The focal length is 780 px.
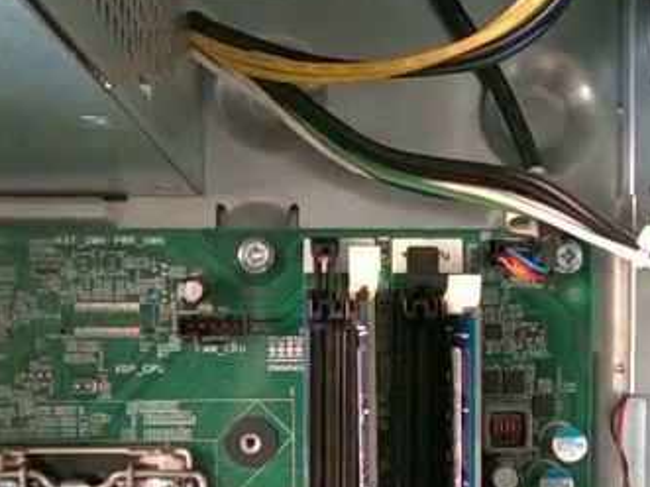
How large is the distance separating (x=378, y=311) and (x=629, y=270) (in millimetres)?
67

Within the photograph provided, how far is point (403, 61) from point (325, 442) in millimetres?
83

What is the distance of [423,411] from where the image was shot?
16.6cm

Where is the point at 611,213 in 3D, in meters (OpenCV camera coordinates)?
(0.072, -0.007, 0.197)

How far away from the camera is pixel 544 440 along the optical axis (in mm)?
176

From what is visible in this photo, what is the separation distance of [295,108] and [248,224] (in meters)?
0.032

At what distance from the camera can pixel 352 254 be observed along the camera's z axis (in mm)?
167

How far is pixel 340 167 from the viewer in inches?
7.61

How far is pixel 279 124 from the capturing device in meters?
0.194

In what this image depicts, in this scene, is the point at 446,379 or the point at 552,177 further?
the point at 552,177

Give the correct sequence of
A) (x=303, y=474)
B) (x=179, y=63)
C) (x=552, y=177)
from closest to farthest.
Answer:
(x=179, y=63)
(x=303, y=474)
(x=552, y=177)

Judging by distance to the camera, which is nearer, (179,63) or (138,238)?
(179,63)

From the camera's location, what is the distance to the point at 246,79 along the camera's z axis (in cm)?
17.4

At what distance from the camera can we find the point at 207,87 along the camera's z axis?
0.194 m

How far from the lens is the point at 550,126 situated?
0.199 m

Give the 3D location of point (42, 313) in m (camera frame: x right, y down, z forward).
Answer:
(-0.065, 0.016, 0.179)

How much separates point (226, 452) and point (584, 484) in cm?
8.4

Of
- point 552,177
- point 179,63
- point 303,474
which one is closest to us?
point 179,63

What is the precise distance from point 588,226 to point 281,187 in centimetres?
7.2

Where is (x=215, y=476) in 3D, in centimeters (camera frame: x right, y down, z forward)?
(-2.6, 5.4, 17.7)

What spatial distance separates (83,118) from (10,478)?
0.100 metres

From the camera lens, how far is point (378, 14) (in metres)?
0.199

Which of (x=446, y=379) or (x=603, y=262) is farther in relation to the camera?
(x=603, y=262)
